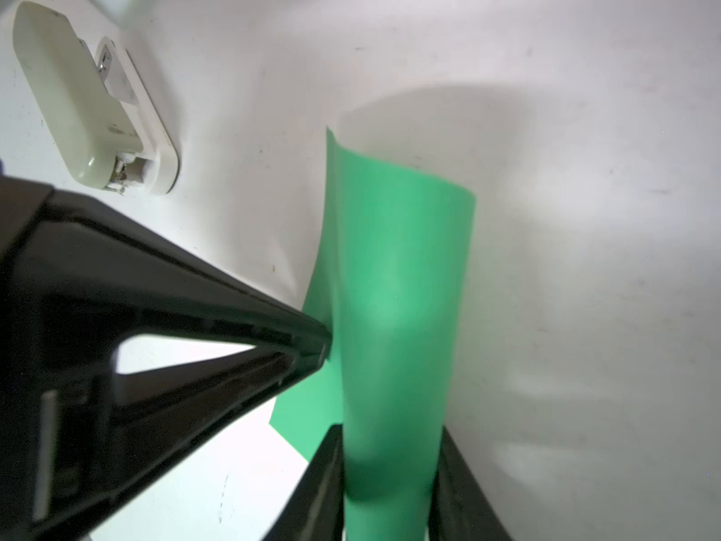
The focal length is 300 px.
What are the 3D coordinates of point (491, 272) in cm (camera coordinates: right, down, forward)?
(3.8, 0.1, 8.4)

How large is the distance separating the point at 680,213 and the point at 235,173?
0.149m

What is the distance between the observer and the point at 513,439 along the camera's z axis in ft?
0.280

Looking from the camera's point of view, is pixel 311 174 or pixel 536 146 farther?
pixel 311 174

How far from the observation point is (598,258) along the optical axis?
0.229 feet

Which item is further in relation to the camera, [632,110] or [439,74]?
[439,74]

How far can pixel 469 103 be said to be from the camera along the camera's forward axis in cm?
8.2

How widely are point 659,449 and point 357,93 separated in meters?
0.124

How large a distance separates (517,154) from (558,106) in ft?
0.043

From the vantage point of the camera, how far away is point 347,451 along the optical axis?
75mm

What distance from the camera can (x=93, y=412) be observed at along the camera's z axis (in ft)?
0.228

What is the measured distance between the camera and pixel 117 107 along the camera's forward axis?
15.1 centimetres

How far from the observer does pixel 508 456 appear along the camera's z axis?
86mm

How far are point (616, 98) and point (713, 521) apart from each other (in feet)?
0.302

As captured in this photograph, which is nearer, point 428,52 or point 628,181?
point 628,181

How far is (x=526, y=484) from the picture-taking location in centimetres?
8.4

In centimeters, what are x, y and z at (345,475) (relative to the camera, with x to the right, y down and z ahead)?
(-0.3, 4.9, 7.8)
